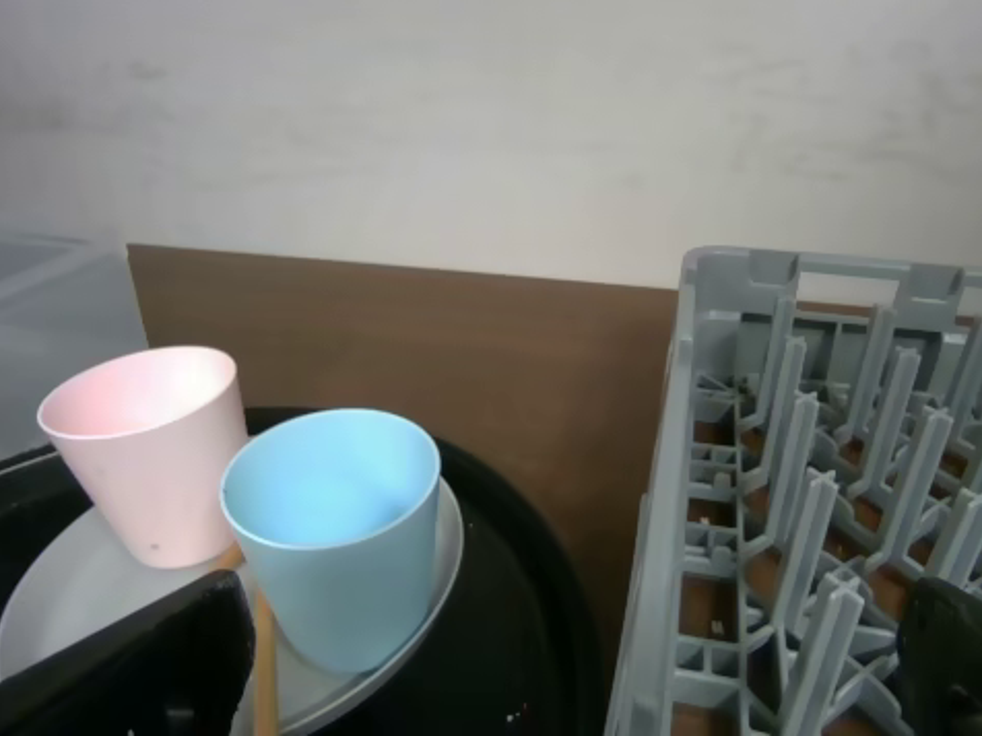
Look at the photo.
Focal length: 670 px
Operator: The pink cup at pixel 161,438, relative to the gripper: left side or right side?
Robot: Should be left.
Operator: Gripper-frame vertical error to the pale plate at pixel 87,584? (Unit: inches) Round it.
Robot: The gripper should go 6in down.
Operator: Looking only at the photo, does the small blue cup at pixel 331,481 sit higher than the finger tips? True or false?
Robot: True.
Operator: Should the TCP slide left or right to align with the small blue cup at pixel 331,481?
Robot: Easy: left.
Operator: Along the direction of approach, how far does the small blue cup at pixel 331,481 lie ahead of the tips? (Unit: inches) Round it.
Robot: Estimated 6in.
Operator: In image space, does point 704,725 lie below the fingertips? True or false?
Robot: True.
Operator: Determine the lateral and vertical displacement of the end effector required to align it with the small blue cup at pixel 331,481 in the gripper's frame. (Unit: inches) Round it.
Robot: You'd move 4in left and 4in down.
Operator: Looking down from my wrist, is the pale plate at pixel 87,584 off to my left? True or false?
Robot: True
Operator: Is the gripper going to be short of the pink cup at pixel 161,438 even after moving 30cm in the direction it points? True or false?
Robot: False
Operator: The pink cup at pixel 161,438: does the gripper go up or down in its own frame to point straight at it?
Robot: It's down in the gripper's frame.
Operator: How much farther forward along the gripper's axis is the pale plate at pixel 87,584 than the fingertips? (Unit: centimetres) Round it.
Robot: 16cm.
